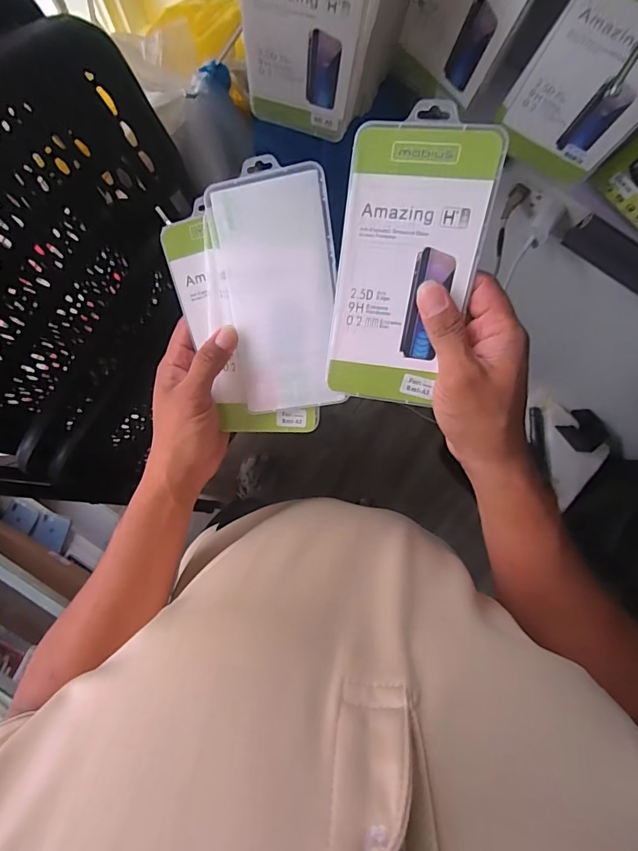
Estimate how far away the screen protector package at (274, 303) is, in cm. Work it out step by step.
Endpoints: (274, 161), (291, 410)
Real size ≈ 19.7 cm
Size in pixels = √((291 - 274)² + (410 - 161)²) = 250 px
Focal length ≈ 450 px
Distance = focal length × real size / size in pixels = 450 × 19.7 / 250 = 35.5 cm
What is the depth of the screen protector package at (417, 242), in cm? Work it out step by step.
Endpoints: (434, 122), (398, 403)
Real size ≈ 19.4 cm
Size in pixels = √((434 - 398)² + (403 - 122)²) = 283 px
Distance = focal length × real size / size in pixels = 450 × 19.4 / 283 = 30.8 cm
